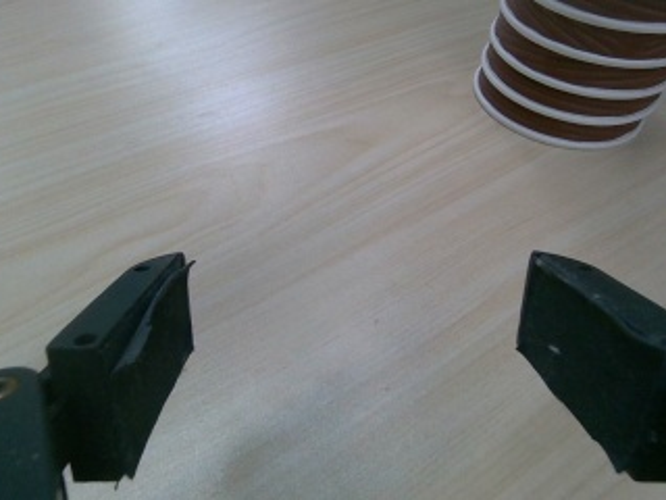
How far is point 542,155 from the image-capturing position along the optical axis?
0.224m

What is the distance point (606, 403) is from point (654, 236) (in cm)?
15.2

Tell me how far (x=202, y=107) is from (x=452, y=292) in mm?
158

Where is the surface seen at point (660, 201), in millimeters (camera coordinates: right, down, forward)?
(146, -22, 208)

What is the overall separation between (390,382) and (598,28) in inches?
6.37

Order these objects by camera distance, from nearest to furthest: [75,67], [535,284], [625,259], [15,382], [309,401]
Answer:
1. [15,382]
2. [535,284]
3. [309,401]
4. [625,259]
5. [75,67]

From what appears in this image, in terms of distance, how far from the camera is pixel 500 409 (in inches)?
5.78

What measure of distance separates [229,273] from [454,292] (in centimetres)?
8.6

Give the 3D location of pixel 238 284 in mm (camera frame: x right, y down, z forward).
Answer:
(-36, 13, 170)

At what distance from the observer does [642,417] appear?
0.069 metres

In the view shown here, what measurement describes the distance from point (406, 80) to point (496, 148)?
6.8 centimetres

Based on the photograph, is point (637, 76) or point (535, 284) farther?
point (637, 76)

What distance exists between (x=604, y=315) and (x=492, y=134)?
0.174 meters

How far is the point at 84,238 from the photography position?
0.586ft

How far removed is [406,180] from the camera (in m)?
0.208

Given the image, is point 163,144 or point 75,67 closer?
point 163,144

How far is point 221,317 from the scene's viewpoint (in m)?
0.161

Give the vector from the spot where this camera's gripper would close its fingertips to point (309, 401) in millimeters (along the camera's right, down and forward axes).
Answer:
(-12, 41, 31)

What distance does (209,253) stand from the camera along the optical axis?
178 millimetres

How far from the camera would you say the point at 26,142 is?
212mm

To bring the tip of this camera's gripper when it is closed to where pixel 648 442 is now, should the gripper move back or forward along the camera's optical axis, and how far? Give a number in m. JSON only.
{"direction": "back", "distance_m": 0.044}

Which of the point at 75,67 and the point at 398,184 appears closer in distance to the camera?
the point at 398,184

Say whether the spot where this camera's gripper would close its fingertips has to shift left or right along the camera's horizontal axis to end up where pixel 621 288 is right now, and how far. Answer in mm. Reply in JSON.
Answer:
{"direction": "right", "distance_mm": 47}

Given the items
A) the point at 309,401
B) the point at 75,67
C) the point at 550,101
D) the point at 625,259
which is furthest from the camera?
the point at 75,67

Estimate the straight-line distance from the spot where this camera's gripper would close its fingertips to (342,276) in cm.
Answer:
6.1

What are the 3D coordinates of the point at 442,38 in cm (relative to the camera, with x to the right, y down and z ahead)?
(6.9, -13.4, 28.8)

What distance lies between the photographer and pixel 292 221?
0.623ft
